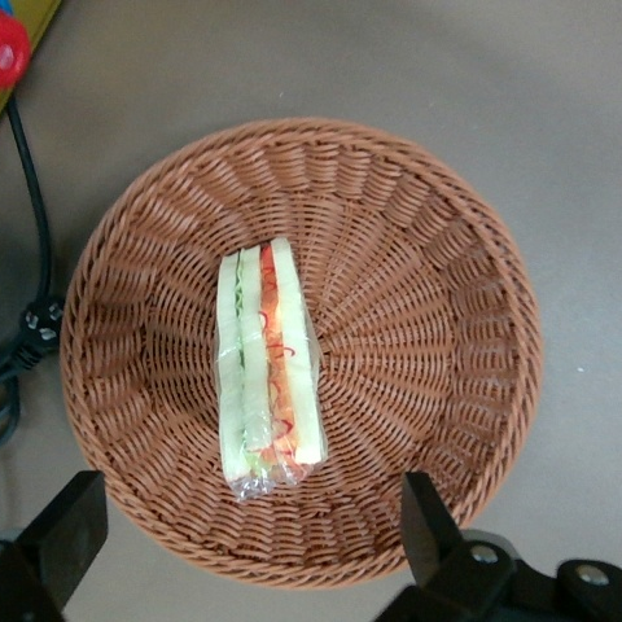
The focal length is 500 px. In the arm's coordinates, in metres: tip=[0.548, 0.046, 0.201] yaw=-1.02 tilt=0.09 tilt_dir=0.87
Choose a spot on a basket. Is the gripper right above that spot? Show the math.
Basket: at (423, 258)
Where the gripper would land: (273, 413)
Gap right in the image ≈ 0.094 m
Gap up in the image ≈ 0.077 m
Image right, in the arm's axes = (cos(yaw), sin(yaw)) = (cos(-1.02), sin(-1.02)) = (0.523, -0.852)
Image up, in the arm's axes = (-sin(yaw), cos(yaw)) = (0.852, 0.523)
Move = gap right * image right + gap up * image up = 0.094 * (0.523, -0.852) + 0.077 * (0.852, 0.523) = (0.115, -0.040) m
Goal = tip + move = (0.548, 0.046) + (0.115, -0.040) = (0.663, 0.006) m
Distance to move = sqrt(0.115^2 + (-0.040)^2) = 0.122 m
Lined up (within 0.02 m)? 0.122 >= 0.02, so no
